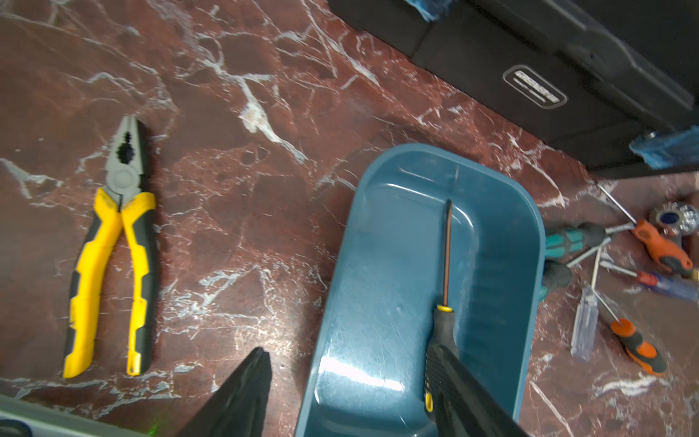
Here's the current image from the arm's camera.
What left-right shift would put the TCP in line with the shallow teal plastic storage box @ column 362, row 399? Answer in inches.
About 0.5 in right, I think.
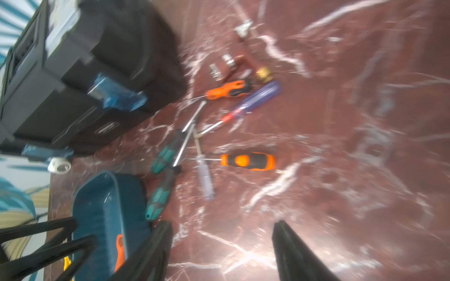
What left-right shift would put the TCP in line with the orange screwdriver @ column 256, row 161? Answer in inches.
About 1.9 in right, I think.
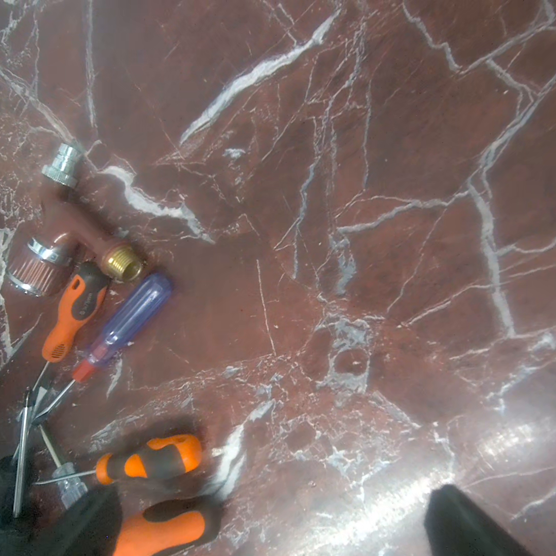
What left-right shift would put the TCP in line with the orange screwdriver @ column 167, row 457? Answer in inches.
About 2.8 in left, I think.
